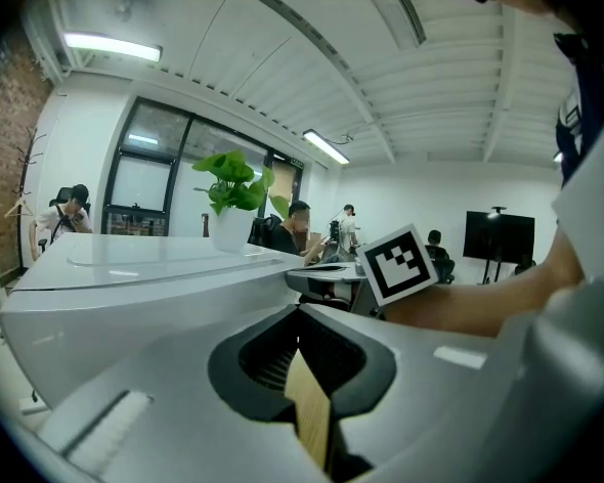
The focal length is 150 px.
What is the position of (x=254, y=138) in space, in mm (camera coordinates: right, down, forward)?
(-920, -1972, 2551)

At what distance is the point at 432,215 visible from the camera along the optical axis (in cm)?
225.4

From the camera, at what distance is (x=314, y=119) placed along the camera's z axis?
2.15 metres

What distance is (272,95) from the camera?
1.69 m

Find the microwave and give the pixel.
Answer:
(130, 278)

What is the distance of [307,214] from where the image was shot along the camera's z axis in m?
1.32

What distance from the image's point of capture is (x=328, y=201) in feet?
12.01

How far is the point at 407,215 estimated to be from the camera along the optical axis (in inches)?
100.97

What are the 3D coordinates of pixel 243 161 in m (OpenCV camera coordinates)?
(-0.105, -0.143, 0.245)

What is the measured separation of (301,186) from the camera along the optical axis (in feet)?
11.53

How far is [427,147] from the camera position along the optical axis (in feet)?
6.91

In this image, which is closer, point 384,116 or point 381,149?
point 384,116

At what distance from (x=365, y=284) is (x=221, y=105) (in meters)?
2.90

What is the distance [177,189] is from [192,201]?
11.64 inches

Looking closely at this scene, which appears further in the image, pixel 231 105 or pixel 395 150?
pixel 395 150

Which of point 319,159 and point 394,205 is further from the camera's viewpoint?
point 319,159

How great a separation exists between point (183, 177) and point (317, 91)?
2.31 metres

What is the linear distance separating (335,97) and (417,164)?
78.89 inches
